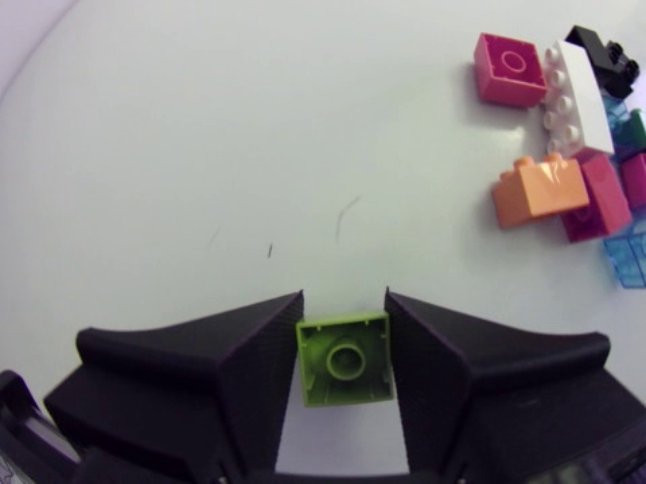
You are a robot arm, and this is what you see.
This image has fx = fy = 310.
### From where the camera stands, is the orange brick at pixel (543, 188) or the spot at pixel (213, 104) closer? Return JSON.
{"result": "orange brick at pixel (543, 188)"}

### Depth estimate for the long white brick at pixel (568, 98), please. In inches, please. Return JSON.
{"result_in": 3.7}

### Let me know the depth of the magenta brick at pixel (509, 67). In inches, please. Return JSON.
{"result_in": 4.2}

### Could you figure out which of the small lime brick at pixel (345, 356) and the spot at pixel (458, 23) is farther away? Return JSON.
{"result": "spot at pixel (458, 23)"}

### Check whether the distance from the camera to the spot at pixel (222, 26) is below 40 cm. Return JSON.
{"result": true}

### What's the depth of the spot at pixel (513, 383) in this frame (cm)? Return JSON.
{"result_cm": 3.9}

